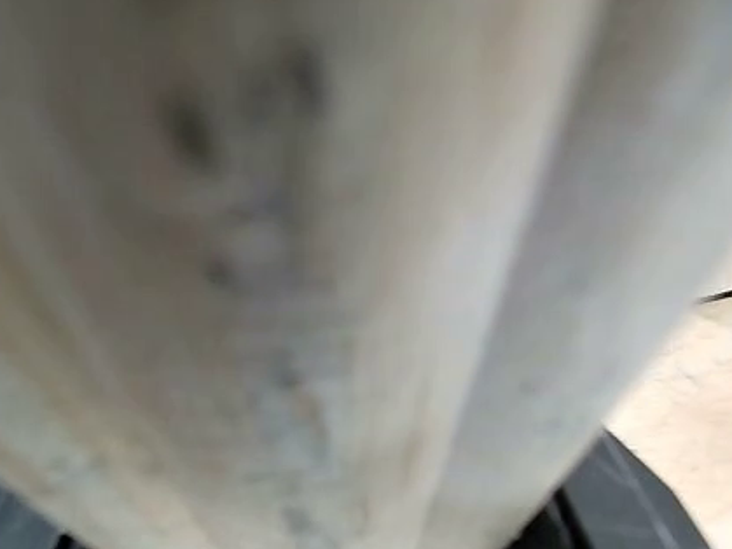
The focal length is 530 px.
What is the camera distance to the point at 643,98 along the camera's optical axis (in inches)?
1.33

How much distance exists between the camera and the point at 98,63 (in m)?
0.029

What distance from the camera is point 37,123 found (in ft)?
0.099

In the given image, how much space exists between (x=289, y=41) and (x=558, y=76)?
0.61 inches

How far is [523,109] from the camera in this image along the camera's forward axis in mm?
33

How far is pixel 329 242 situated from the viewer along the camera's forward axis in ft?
0.117

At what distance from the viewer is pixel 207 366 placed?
0.136 ft

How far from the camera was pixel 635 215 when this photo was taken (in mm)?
39

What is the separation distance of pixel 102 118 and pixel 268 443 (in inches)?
1.21

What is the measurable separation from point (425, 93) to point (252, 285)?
1.7 centimetres

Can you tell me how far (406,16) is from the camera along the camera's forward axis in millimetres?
29

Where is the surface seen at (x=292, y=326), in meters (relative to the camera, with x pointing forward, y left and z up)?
(0.040, 0.006, -0.004)

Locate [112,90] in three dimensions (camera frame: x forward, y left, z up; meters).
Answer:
(0.030, 0.014, 0.010)

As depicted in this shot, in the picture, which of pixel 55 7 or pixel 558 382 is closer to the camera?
pixel 55 7

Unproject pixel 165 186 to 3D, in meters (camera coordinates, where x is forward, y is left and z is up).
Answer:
(0.033, 0.013, 0.006)

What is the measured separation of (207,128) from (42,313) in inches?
0.74

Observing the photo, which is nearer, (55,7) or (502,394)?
(55,7)

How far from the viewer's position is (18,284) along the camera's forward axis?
0.116ft
